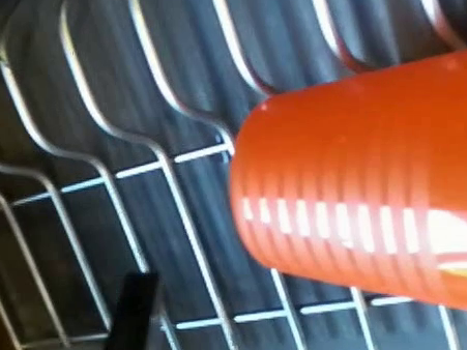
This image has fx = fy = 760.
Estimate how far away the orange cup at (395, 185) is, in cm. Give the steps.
True span ≈ 6.4 cm
Edge pixels: (386, 294), (407, 63)
Span in the image = sqrt((407 - 386)^2 + (294 - 63)^2) = 232 px
Depth = focal length * true span / span in the image = 760 * 6.4 / 232 = 21.0 cm
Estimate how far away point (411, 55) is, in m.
0.250
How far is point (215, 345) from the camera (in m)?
0.331
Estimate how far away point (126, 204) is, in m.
0.322
